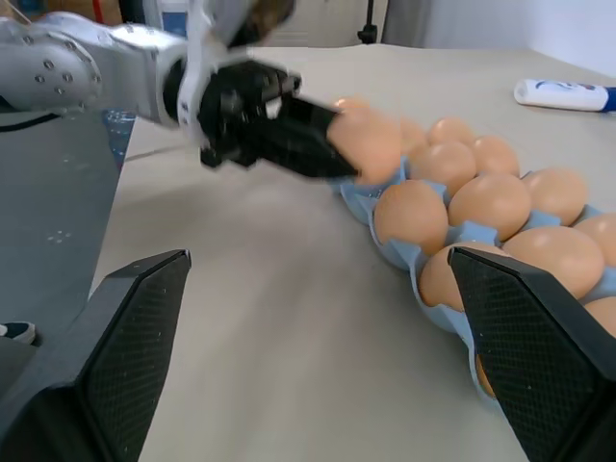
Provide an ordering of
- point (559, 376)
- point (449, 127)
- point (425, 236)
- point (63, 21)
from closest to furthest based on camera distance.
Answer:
point (559, 376)
point (425, 236)
point (63, 21)
point (449, 127)

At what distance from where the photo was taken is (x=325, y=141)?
0.208m

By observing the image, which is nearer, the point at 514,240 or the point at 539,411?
the point at 539,411

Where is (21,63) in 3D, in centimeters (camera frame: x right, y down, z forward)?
(-17.5, -10.3, 23.6)

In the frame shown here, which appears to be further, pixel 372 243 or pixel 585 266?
pixel 372 243

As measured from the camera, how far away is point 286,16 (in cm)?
23.5

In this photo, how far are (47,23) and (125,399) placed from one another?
0.914ft

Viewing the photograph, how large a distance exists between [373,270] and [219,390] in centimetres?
11.3

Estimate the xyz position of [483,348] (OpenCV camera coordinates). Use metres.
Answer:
(0.041, 0.028, 0.087)

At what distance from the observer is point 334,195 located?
298 mm

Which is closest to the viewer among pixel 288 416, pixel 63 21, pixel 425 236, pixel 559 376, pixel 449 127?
pixel 559 376

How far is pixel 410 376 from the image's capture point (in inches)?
6.82

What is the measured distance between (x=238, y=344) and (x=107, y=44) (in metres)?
0.208

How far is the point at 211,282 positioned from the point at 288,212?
0.274 ft

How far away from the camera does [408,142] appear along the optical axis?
0.963ft

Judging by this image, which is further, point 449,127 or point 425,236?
point 449,127

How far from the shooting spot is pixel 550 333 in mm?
65

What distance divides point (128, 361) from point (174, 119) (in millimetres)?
234

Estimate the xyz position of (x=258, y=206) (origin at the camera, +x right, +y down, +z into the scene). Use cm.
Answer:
(-3.3, -1.6, 27.9)

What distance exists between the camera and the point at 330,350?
183 mm

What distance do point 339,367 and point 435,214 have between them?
9.7cm

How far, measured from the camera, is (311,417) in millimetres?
157

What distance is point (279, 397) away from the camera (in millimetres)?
163
